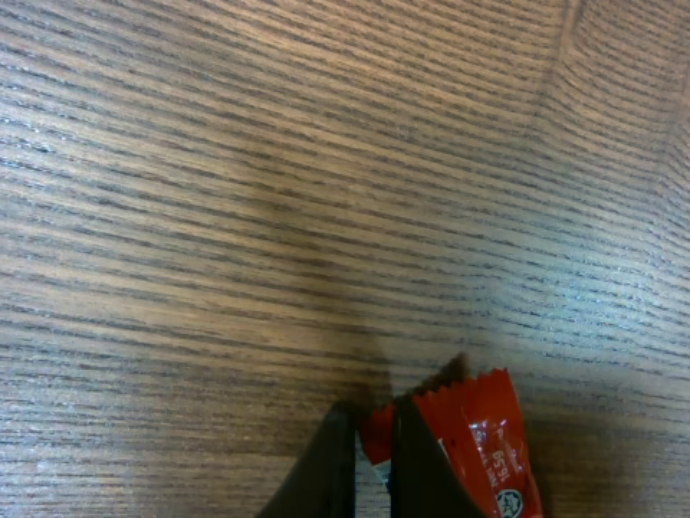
Input: Are my fingertips within 0.009 meters of the red packet?
Output: No.
